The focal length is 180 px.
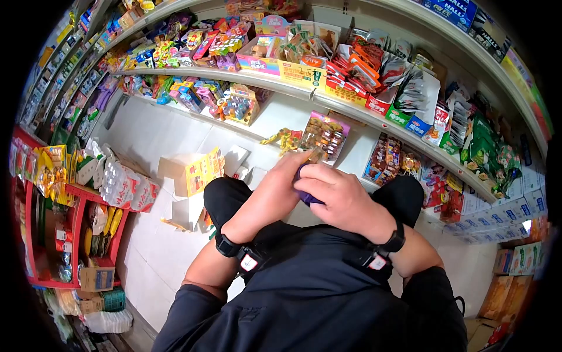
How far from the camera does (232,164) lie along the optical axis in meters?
1.092

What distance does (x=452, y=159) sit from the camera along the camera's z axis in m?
0.405

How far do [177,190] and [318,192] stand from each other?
97.5 cm

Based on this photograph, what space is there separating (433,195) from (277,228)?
31.31 inches

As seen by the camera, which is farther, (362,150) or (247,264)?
(362,150)

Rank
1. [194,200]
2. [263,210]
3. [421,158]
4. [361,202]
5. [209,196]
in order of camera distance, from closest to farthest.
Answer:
[361,202], [263,210], [209,196], [421,158], [194,200]

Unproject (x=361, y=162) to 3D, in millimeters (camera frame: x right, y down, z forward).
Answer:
(384, -82, 844)

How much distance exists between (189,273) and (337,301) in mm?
283

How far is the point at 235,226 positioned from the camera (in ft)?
0.925

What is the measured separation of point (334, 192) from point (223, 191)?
1.210ft

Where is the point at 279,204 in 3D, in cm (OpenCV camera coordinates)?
(-0.9, 4.0, 28.1)

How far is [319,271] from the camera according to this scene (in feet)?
0.919

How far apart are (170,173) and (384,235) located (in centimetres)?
110.0

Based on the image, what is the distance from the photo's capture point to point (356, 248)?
0.312 m

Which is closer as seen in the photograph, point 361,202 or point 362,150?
point 361,202

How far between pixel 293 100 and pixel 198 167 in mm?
709

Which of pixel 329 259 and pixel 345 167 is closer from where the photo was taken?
pixel 329 259

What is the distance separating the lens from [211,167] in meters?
0.986

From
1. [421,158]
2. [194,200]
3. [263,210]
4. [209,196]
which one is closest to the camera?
[263,210]

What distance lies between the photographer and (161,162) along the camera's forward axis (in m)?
0.871

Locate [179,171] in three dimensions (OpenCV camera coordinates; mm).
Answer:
(-657, -51, 987)

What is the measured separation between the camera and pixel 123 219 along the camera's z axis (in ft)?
3.028

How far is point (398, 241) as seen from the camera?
0.249m
